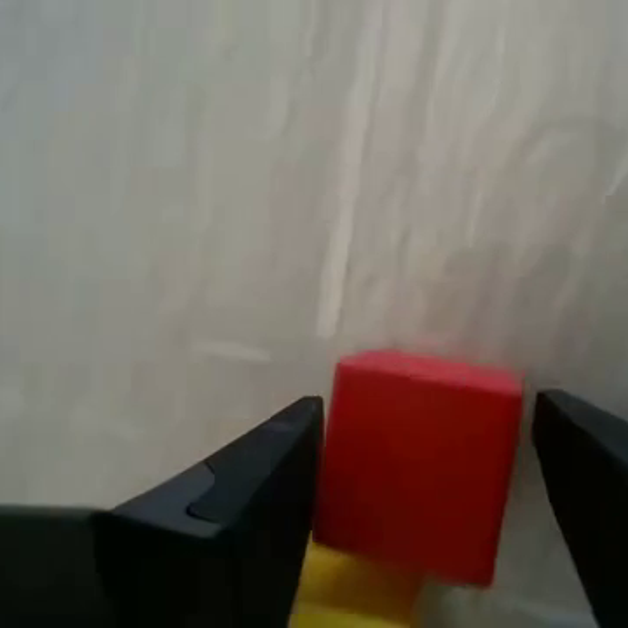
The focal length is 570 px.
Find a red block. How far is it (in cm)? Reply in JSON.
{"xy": [426, 410], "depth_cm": 8.8}
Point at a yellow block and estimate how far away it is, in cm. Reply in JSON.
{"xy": [356, 593], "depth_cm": 9.9}
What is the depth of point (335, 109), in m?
0.114
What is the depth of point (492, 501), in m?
0.086
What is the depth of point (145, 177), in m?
0.123
